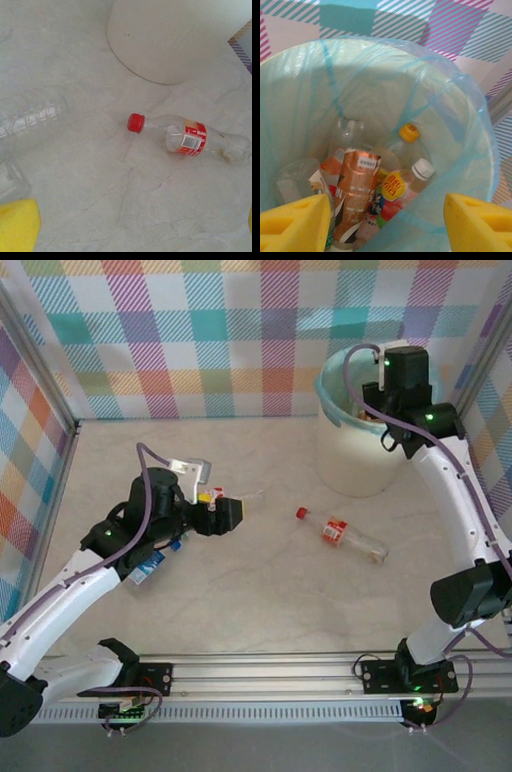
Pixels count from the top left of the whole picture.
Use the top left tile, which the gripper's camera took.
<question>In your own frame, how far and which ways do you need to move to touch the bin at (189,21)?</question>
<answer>Right by 7.1 cm, up by 4.7 cm and forward by 32.7 cm.</answer>
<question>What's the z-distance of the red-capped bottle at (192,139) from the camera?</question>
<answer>39.5 cm.</answer>
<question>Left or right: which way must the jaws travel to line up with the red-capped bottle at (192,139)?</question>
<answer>Right.</answer>
